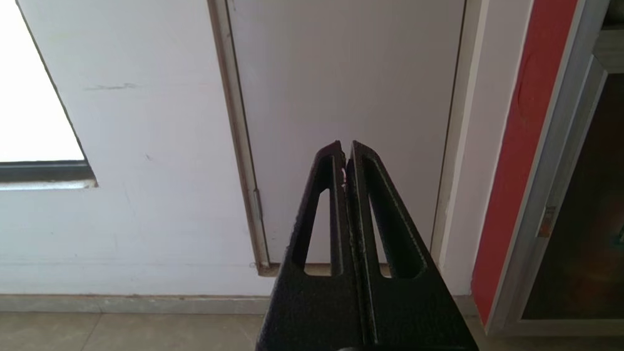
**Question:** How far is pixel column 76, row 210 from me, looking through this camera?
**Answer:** around 122.4 centimeters

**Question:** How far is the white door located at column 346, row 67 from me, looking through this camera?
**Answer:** around 93.9 centimeters

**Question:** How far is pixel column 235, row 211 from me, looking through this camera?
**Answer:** around 117.5 centimeters

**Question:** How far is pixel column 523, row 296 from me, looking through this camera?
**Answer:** around 101.0 centimeters

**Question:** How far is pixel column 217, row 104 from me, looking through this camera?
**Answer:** around 98.1 centimeters

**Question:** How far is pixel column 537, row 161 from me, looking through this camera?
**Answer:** around 80.1 centimeters

